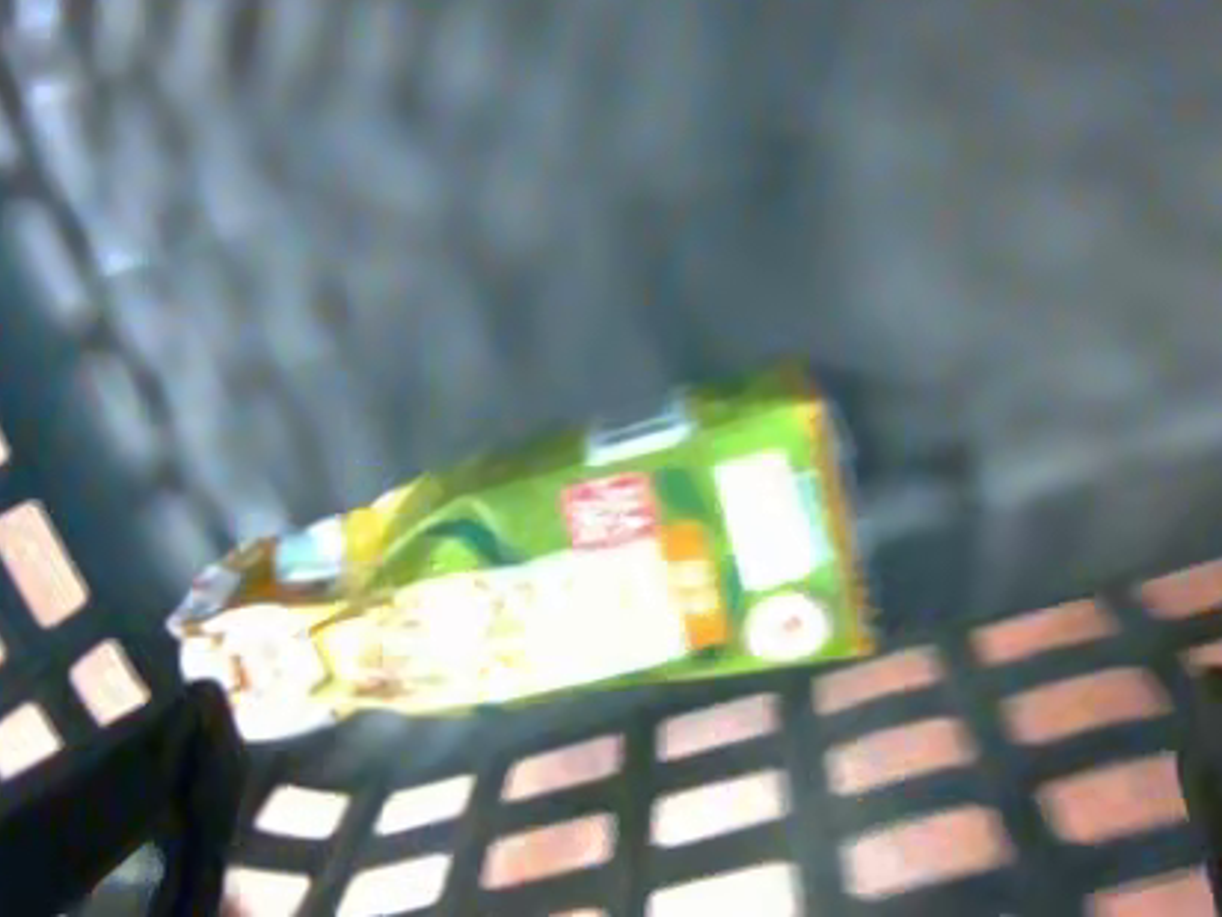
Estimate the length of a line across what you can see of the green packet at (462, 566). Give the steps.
True span ≈ 13.5 cm
Endpoints: (176, 610), (845, 508)
Apparent span = √((845 - 176)² + (610 - 508)²) = 677 px
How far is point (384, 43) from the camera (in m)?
0.197
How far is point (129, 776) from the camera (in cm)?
7.8
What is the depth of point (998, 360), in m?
0.210
